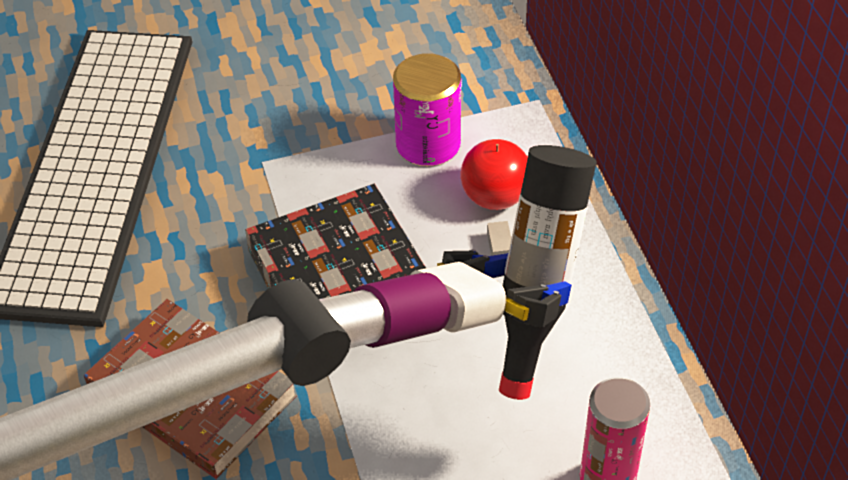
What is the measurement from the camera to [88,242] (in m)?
1.528

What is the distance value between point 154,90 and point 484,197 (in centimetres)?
42.6

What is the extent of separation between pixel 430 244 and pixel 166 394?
0.561 meters

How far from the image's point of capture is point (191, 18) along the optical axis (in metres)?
1.783

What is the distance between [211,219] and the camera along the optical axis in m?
1.569

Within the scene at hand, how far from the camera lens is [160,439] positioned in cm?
138.6

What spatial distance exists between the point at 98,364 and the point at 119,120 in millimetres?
347

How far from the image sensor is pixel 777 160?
1718 mm

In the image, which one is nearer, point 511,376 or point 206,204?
point 511,376

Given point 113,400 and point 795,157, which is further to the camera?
point 795,157

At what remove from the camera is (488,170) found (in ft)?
4.984

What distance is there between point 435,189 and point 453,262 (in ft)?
1.109

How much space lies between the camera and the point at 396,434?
1386 mm

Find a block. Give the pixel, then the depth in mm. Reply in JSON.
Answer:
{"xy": [499, 237], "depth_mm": 1519}

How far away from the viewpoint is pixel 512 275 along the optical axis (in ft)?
4.168

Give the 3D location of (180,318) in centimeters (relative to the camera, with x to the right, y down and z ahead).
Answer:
(-24.6, 7.9, 145.1)

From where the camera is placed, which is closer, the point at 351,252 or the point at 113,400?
the point at 113,400

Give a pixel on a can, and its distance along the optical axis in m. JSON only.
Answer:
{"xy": [427, 109], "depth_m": 1.540}

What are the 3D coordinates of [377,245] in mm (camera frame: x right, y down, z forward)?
(-48, 6, 1491)
